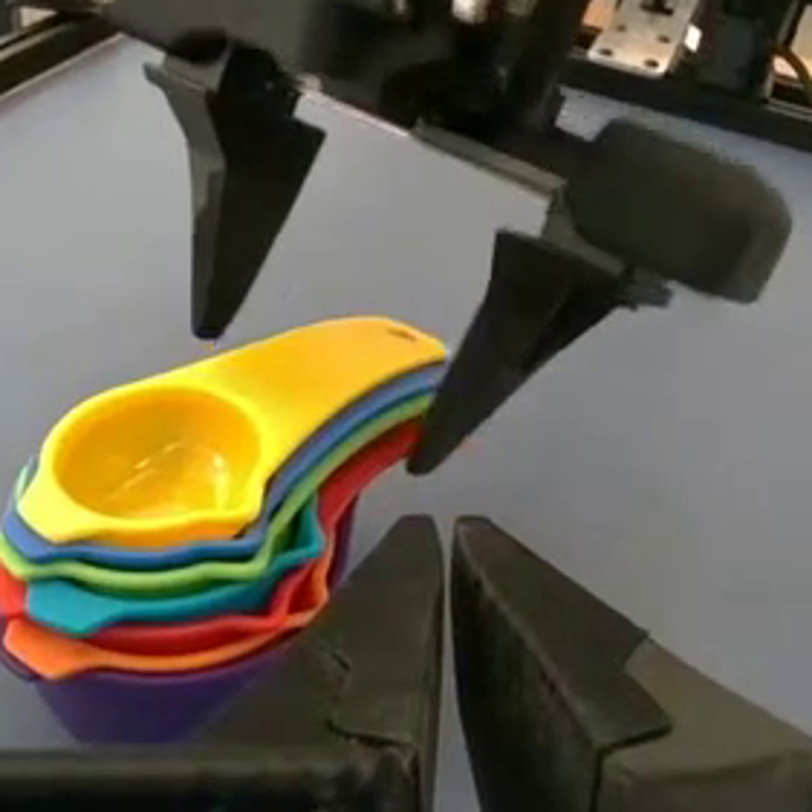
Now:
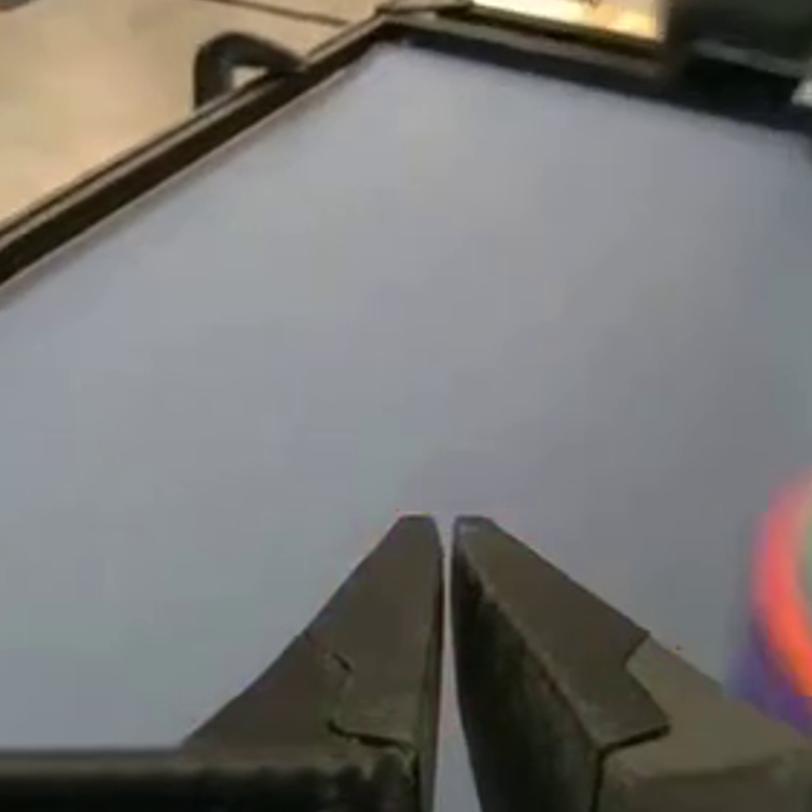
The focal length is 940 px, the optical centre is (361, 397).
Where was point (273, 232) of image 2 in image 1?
[48, 195]
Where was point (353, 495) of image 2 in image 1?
hidden
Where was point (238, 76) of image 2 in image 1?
[25, 15]
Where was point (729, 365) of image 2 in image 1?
hidden
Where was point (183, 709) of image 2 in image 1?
out of view
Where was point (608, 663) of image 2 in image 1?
on the gripper
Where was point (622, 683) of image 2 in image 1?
on the gripper
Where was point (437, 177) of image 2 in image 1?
hidden
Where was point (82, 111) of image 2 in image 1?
out of view
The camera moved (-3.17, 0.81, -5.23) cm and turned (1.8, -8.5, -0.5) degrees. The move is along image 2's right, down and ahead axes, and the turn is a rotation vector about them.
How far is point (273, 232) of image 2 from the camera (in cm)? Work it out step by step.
Match in image 1: (48, 195)
Lens distortion: small
With the camera's turn undone = (48, 195) rotated by (-1.8, 8.5, 0.5) degrees = (200, 231)
Disparity in x = 200 - 273 = -73 px
Pixels from centre = 200 - 361 = -161 px
Depth = (focal length × move right - pixels from centre × move ahead) / disparity = (940 × (-3.17) - (-161) × (-5.23)) / (-73) = (-2979.8 - 842.03) / (-73) = -3821.83 / (-73) = 52.4 cm
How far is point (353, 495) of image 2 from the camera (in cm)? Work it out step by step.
Match in image 1: hidden, so can't triangulate
Depth ≈ 36.5 cm
